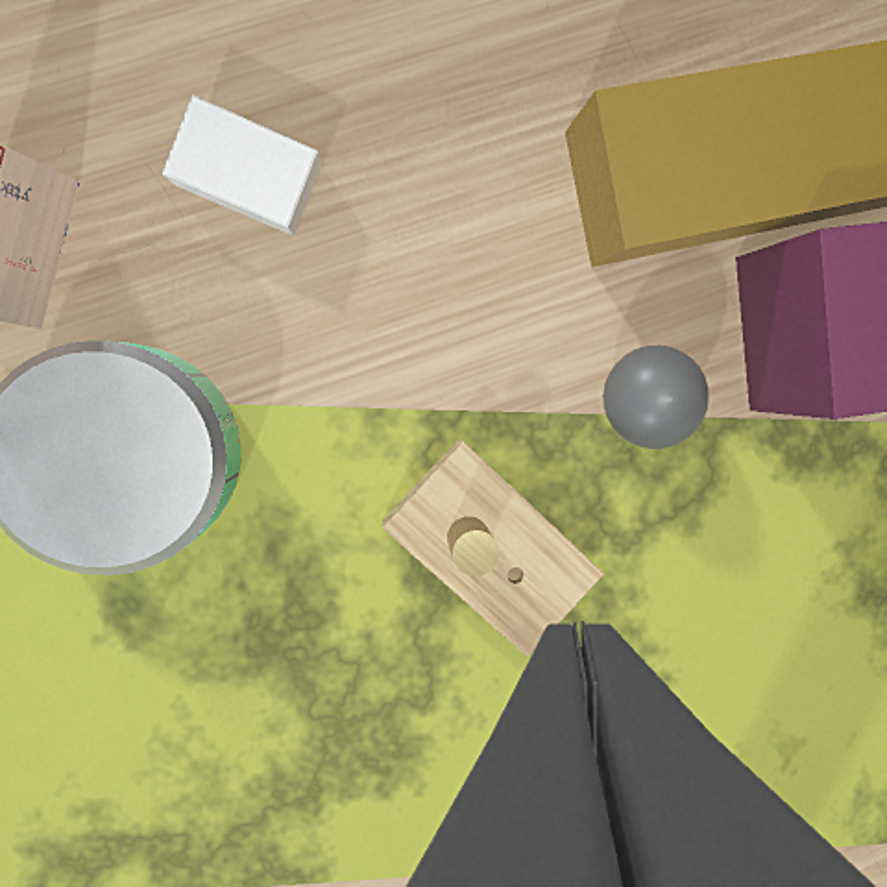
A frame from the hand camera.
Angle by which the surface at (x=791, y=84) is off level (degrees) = 0 deg
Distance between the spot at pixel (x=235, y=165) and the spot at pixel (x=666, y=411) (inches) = 7.3in
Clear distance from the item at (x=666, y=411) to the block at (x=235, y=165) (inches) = 5.4in
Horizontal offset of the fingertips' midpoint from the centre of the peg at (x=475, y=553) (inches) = 0.6in
